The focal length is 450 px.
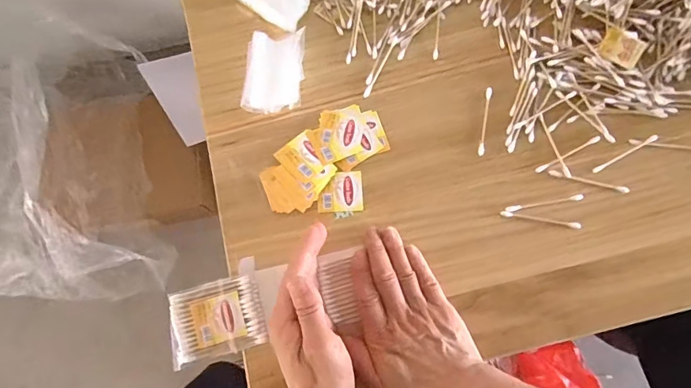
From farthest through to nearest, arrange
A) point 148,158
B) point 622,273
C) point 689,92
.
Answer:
point 148,158, point 689,92, point 622,273

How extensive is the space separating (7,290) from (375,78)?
1250 mm

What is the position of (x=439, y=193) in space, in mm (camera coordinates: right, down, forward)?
(92, 0, 441)

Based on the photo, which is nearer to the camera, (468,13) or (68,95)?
(468,13)

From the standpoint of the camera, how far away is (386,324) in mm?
385

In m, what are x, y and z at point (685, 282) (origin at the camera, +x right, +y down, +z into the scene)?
(0.322, 0.084, 0.427)

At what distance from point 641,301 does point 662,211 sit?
0.09 meters

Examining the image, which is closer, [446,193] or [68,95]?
[446,193]

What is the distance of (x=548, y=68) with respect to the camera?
47.5cm

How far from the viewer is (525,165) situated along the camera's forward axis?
455 millimetres

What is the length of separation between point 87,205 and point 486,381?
1.00m

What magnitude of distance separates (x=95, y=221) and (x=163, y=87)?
35.3 cm

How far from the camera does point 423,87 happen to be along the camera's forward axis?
0.47 metres

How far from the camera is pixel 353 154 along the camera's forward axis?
45.6 centimetres

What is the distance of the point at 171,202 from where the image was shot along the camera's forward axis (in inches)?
43.41

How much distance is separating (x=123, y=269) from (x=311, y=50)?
0.90 metres

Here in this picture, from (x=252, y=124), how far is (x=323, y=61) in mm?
102

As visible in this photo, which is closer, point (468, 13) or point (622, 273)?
point (622, 273)

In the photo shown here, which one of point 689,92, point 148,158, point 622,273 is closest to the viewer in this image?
point 622,273

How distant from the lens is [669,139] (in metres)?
0.47

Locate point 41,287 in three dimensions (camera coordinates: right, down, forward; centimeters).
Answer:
(-78.3, 24.1, 116.0)

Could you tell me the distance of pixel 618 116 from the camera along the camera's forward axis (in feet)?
1.55

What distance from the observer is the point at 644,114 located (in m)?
0.47
